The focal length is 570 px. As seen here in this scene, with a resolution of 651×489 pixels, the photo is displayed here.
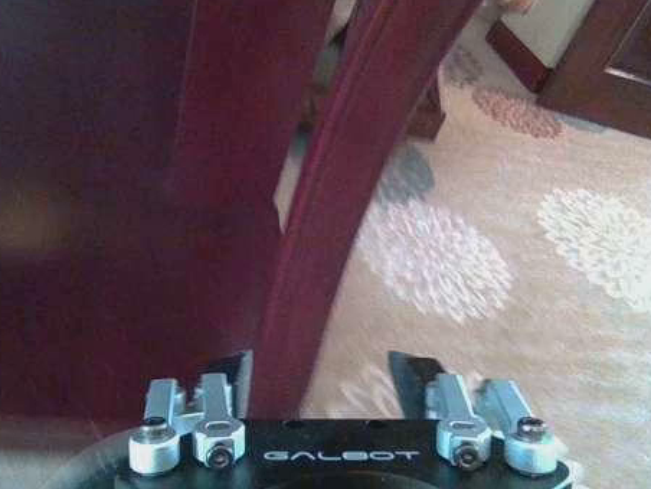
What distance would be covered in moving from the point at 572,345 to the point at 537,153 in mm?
732

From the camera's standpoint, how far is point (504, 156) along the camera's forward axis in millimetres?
1565

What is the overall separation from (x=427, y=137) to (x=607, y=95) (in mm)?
930

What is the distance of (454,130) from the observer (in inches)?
62.58

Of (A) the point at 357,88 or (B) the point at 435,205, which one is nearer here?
(A) the point at 357,88

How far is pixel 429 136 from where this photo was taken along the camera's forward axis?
1.285 metres

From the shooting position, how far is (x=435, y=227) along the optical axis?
4.031 feet

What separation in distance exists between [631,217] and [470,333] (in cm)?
77.1

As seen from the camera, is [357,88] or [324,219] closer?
[357,88]

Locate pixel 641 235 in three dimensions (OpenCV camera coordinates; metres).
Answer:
(0.797, -0.022, 1.461)

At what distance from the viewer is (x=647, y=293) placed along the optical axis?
1277mm

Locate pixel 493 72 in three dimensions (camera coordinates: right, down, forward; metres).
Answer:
(0.588, -0.604, 2.007)

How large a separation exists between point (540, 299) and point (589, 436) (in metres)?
0.299

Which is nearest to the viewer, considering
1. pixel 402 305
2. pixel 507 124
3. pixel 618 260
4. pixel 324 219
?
pixel 324 219

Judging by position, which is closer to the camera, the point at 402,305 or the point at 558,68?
the point at 402,305

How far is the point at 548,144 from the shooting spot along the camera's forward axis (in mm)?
1699

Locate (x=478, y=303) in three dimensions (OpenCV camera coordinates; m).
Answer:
(0.290, 0.112, 1.090)

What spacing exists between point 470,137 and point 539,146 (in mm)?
239

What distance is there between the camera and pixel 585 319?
1148 millimetres

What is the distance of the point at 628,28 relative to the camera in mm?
1733

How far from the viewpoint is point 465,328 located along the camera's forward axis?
3.381 ft

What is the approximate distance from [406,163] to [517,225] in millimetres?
295

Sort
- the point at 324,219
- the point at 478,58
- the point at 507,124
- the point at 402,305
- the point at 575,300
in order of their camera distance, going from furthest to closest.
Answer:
the point at 478,58 → the point at 507,124 → the point at 575,300 → the point at 402,305 → the point at 324,219
